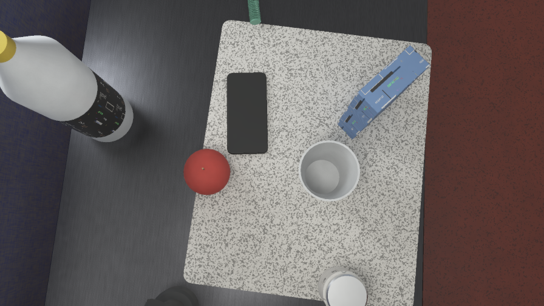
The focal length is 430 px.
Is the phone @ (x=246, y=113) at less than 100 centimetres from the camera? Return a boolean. True
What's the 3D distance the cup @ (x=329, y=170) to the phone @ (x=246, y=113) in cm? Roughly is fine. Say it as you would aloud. Seventeen centimetres.
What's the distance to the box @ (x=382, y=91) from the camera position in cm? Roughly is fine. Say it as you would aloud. Fifty-six centimetres.
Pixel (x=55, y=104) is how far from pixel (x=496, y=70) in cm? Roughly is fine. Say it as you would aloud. One hundred thirty-six centimetres.
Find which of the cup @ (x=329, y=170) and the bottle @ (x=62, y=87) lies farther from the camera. The cup.
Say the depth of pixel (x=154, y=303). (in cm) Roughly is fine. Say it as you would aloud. Fifty-five centimetres.
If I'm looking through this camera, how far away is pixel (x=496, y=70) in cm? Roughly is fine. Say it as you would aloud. One hundred forty-one centimetres.
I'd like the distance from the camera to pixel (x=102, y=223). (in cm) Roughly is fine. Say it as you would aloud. Seventy-one centimetres.
